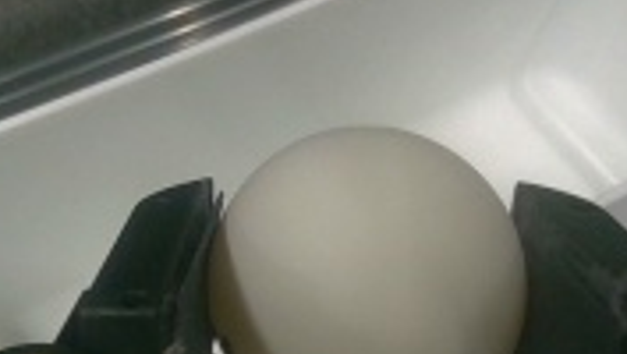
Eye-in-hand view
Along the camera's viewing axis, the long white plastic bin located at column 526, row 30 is 30.5 cm out.
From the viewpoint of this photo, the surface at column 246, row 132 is 25.3 cm away.
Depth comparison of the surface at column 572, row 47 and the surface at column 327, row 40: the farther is the surface at column 572, row 47.
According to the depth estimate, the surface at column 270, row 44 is 22.5 cm from the camera.
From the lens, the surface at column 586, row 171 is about 30.5 cm away.
